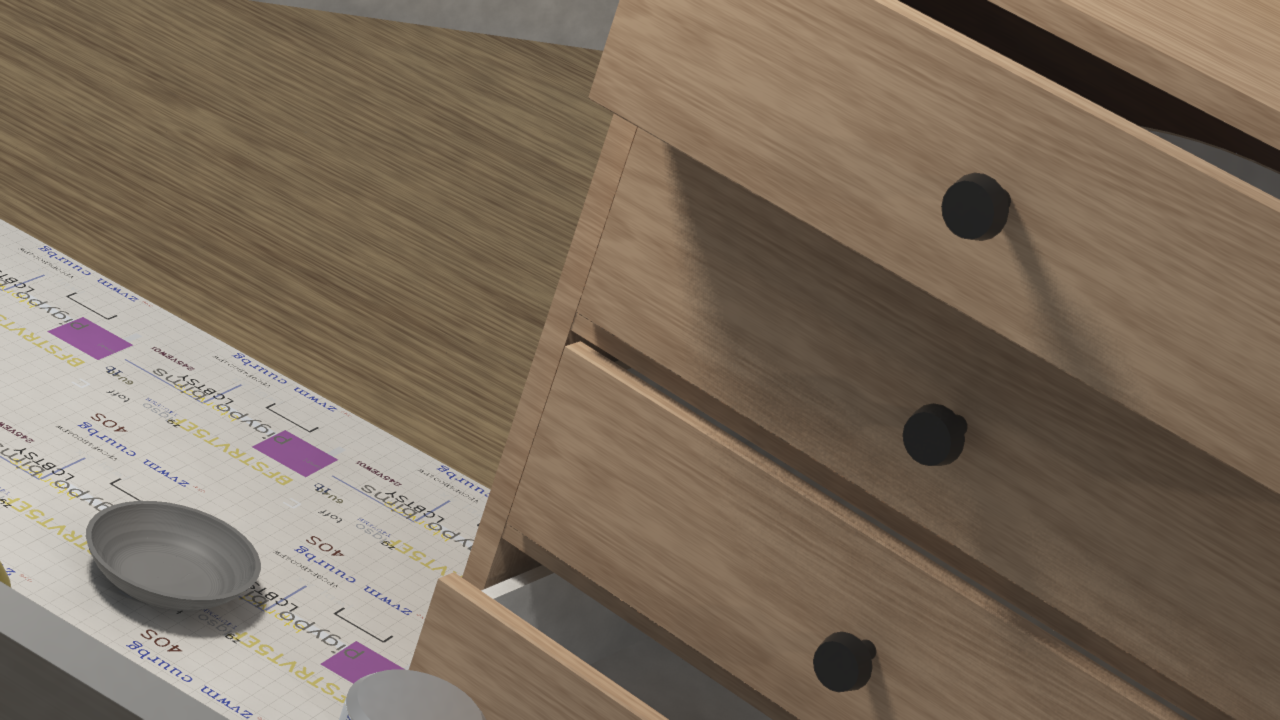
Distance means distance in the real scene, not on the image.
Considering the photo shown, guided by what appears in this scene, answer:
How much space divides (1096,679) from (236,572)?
0.513 meters

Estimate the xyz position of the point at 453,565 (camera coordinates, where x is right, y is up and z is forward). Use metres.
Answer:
(-0.107, -0.118, 1.642)

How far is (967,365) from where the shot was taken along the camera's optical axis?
1.250m

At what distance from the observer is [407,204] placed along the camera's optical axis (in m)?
3.734

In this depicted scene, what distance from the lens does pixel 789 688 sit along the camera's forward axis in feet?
4.392

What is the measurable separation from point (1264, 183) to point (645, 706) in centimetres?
37.5

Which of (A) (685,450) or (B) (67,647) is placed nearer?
(B) (67,647)

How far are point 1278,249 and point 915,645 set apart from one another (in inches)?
11.20

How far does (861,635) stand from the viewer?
1.309 meters

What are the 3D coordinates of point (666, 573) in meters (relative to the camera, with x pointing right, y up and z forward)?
(0.013, -0.102, 1.367)

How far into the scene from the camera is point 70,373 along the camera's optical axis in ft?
5.587

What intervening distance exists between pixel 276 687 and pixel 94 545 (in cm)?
12.8

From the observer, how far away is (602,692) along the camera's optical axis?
1.344 metres

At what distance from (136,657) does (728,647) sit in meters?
0.320

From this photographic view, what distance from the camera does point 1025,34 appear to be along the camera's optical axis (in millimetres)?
1407

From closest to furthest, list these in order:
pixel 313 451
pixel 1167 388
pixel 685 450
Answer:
1. pixel 1167 388
2. pixel 685 450
3. pixel 313 451

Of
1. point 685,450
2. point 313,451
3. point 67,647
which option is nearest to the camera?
point 67,647

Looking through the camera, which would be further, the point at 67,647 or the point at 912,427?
the point at 912,427

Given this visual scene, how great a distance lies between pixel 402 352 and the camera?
10.997 ft

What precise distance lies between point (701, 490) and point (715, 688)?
0.853 feet

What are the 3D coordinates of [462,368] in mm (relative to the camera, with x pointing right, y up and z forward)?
(-209, -10, 3363)

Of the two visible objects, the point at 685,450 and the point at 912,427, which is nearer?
the point at 912,427

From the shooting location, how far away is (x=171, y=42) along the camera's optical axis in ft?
13.050
